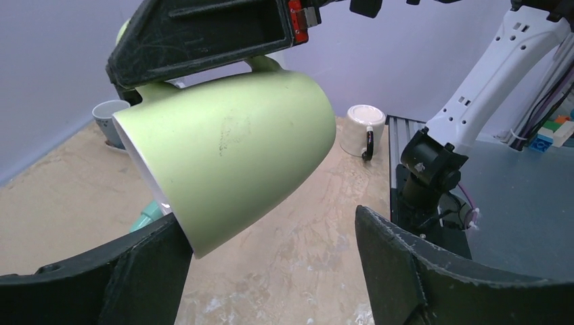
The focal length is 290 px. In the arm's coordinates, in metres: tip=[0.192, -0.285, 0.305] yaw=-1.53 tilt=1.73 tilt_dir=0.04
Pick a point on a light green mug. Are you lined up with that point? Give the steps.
Light green mug: pixel (228, 139)
Where the gripper would land if it went straight down: (275, 212)
Gap right in the picture ≈ -0.021 m
Gap up in the picture ≈ 0.005 m
Picture right, in the arm's axes = (cos(yaw), sin(yaw)) = (cos(-1.53), sin(-1.53)) = (0.041, -0.999)
Picture up, in the arm's axes = (-sin(yaw), cos(yaw)) = (0.999, 0.041)
Move = gap right × picture right + gap up × picture up = -0.021 × (0.041, -0.999) + 0.005 × (0.999, 0.041) = (0.004, 0.021) m
New position = tip + move = (0.192, -0.285) + (0.004, 0.021) = (0.196, -0.264) m
Length of the move = √(0.004² + 0.021²) = 0.021 m
Lined up (within 0.02 m)? 0.021 ≥ 0.02, so no
